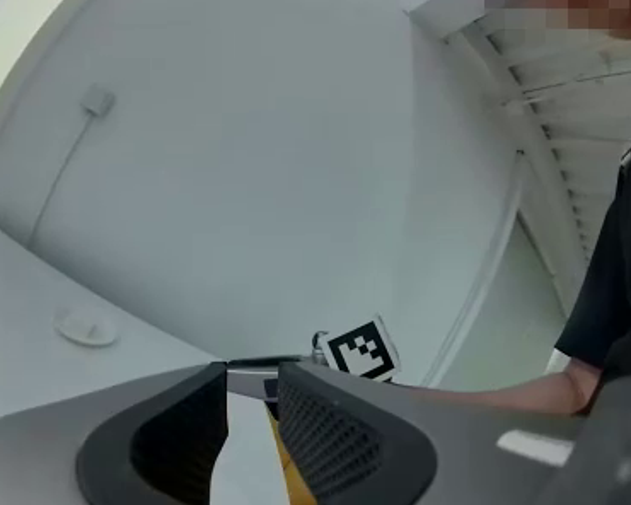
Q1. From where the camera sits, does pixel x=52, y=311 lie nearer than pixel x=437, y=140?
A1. Yes

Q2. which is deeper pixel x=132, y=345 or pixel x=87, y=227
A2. Pixel x=87, y=227 is further.

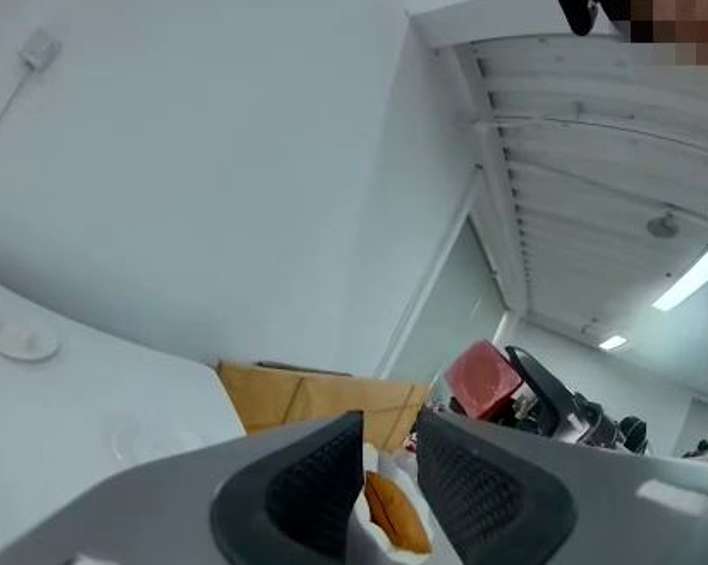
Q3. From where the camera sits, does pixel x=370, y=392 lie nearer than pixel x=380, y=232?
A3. No

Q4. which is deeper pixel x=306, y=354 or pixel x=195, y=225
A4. Pixel x=306, y=354 is further.

